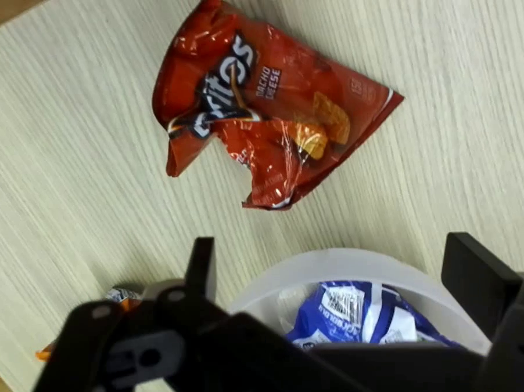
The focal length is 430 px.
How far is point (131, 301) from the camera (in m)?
0.356
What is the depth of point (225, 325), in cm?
9.6
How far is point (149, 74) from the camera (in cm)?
29.9
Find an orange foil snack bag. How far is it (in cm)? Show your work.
Position in the image: (250, 90)
Edge pixels: (161, 69), (339, 164)
Size in the image = sqrt((339 - 161)**2 + (164 - 69)**2) = 202 px
Real size ~ 11.7 cm
Depth = focal length * real size / size in the image = 430 * 11.7 / 202 = 24.9 cm
